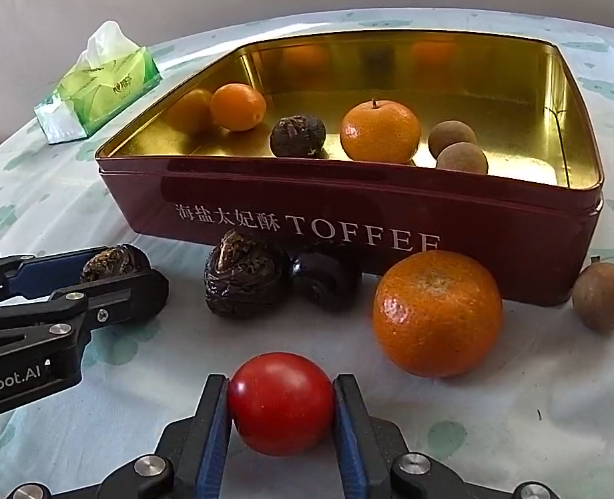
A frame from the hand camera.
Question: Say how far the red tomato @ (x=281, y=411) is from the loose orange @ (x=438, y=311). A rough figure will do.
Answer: 51 millimetres

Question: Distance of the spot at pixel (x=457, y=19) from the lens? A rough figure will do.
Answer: 435 millimetres

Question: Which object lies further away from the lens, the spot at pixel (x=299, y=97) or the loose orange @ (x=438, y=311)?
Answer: The spot at pixel (x=299, y=97)

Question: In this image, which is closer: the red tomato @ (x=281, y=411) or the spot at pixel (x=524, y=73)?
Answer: The red tomato @ (x=281, y=411)

